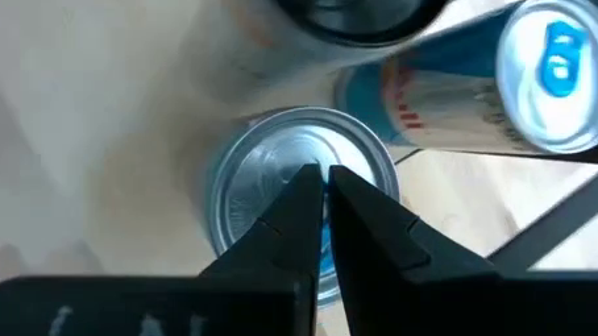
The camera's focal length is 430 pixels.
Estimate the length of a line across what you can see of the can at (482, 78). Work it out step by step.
True size ≈ 4.7 cm
Opposite edges: (461, 26), (512, 153)
Apparent size = √((512 − 461)² + (153 − 26)²) = 137 px
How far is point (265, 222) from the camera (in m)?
0.074
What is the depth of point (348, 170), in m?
0.101
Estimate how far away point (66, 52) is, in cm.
21.7
